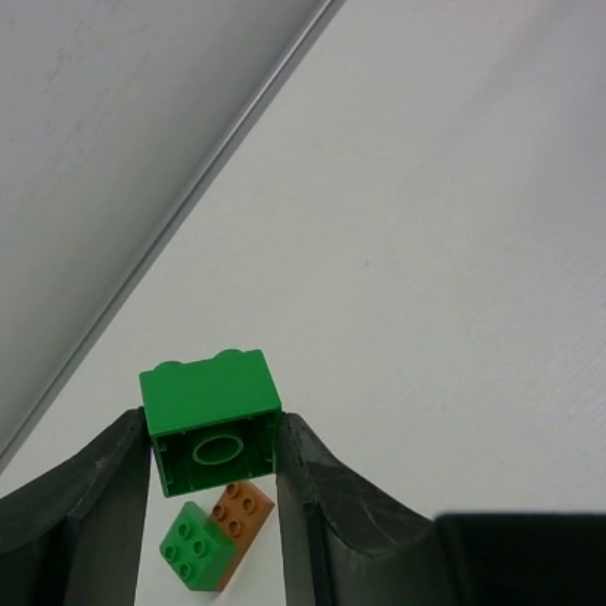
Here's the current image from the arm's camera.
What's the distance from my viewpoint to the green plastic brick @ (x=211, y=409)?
0.131 metres

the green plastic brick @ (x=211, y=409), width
0.030 metres

